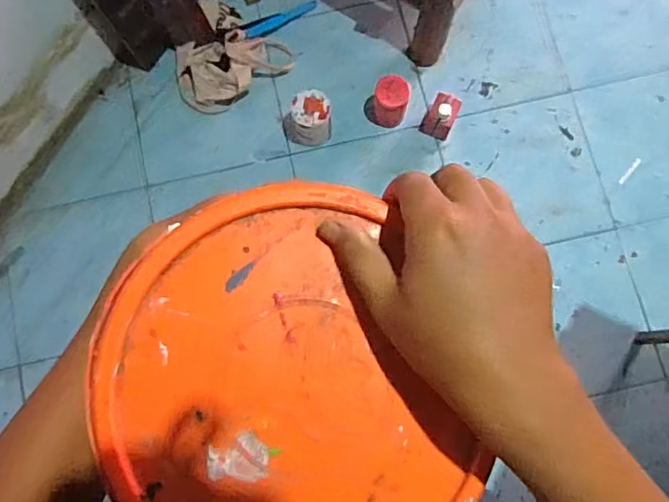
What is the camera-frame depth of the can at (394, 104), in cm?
148.3
